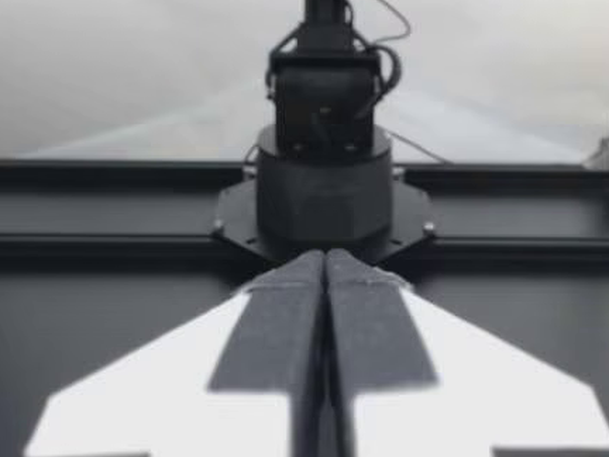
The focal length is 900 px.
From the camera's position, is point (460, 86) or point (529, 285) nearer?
point (529, 285)

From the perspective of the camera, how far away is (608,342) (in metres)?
0.661

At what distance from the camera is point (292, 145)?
75.1 cm

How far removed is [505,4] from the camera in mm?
941

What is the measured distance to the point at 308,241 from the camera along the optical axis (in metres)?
0.758

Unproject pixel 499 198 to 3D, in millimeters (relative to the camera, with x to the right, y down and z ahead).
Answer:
(192, -30, 879)

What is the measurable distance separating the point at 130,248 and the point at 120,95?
281 mm

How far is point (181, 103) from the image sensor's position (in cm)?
101.4

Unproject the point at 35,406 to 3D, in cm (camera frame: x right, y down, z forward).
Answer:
(-18.1, 12.1, 61.3)

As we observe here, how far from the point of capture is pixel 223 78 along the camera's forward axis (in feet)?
3.287

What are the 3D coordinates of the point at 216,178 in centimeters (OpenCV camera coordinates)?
(-9.0, -5.2, 93.0)

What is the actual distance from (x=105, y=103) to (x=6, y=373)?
0.439 m

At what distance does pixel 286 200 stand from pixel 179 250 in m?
0.108

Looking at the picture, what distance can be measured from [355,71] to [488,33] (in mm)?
315

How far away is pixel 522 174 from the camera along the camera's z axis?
0.905 metres

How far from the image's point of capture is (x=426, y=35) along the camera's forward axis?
0.965 meters

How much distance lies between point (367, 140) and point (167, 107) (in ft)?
1.122

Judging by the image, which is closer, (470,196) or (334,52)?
(334,52)

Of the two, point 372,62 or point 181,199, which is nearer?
point 372,62

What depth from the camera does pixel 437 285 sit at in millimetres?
738

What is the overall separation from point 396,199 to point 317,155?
0.389 feet
